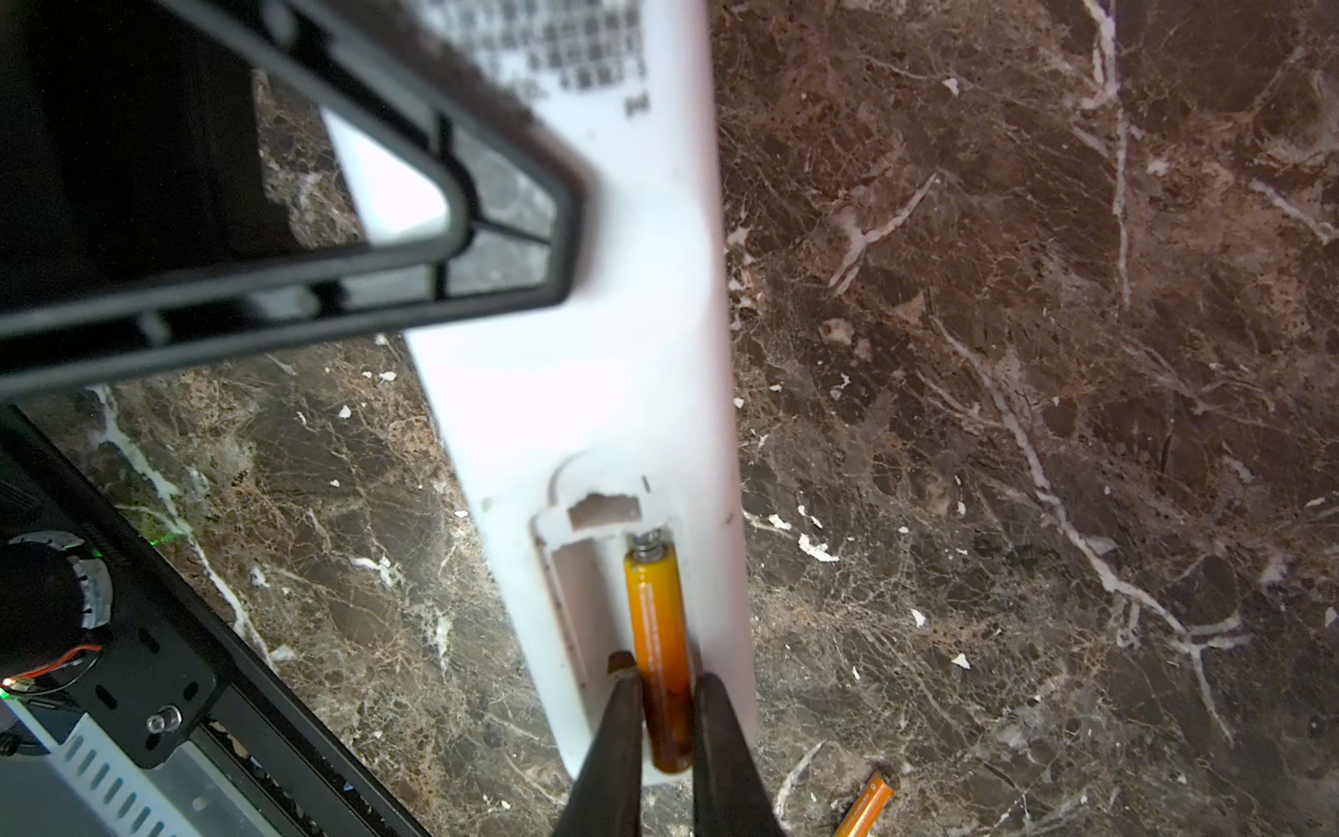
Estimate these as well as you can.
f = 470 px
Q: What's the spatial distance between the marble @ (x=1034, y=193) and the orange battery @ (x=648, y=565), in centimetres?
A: approx. 26.2 centimetres
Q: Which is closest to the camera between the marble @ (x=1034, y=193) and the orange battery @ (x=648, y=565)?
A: the orange battery
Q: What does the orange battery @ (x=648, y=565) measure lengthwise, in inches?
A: approx. 1.9 inches
